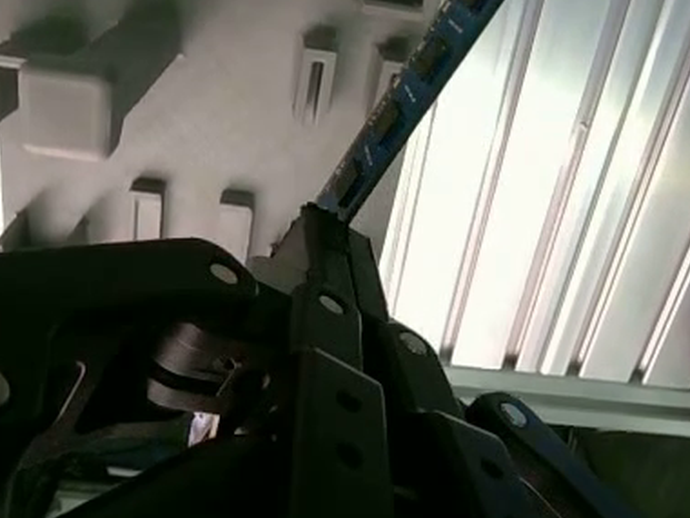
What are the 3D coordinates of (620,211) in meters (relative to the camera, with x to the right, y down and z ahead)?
(0.146, -0.025, 0.401)

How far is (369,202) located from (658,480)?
146.0cm

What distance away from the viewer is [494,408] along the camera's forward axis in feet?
0.417

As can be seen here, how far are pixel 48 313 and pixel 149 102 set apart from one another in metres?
0.287

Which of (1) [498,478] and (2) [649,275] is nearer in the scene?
(1) [498,478]

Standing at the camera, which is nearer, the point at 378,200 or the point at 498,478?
the point at 498,478

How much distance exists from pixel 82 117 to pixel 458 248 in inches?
9.47

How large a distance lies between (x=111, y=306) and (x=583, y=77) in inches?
12.72

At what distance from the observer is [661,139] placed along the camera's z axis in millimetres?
383

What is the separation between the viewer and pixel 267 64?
13.78 inches

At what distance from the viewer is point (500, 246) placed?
1.339ft

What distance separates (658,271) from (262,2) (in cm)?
26.0

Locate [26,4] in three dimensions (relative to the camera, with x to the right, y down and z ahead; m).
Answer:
(-0.150, -0.119, 0.331)

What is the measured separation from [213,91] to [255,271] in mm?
239

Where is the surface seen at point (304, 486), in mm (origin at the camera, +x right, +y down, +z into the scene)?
(-5, 25, 79)

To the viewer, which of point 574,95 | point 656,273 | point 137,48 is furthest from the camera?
point 656,273

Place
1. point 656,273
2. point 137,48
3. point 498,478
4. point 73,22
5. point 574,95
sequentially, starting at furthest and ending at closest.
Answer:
point 656,273
point 574,95
point 73,22
point 137,48
point 498,478

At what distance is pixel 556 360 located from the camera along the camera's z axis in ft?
1.458

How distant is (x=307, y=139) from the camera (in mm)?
368

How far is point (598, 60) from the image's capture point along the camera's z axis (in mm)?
364

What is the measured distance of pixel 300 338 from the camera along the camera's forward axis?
0.110 metres

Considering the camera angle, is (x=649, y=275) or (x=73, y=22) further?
(x=649, y=275)

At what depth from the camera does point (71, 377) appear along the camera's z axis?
0.094 meters
